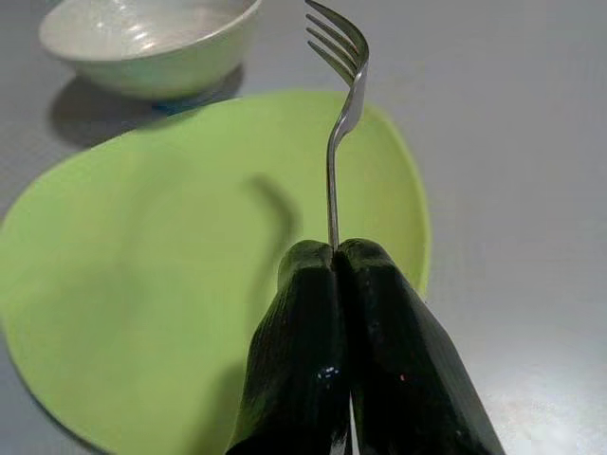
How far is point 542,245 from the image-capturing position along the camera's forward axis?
167mm

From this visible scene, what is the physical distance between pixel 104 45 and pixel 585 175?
0.31 m

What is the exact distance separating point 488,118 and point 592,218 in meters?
0.08

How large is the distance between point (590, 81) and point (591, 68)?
0.58 inches

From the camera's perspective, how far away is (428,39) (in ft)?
0.93

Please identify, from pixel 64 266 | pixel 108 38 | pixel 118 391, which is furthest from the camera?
pixel 108 38

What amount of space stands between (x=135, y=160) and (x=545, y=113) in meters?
0.24

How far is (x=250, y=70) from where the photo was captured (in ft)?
0.90

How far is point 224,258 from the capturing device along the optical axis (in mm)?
175

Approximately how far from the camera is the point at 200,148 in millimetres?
223

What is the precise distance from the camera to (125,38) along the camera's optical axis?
0.28 meters

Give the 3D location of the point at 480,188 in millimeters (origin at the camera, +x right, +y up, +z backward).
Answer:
(86, 17, -188)

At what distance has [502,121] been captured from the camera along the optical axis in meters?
0.22

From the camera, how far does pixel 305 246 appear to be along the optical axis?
96 millimetres

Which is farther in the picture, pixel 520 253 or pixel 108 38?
pixel 108 38

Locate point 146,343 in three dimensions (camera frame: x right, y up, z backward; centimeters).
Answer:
(-6.3, -4.8, -15.2)

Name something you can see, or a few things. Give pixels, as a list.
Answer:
- metal fork [333, 151]

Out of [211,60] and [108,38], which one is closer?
[211,60]
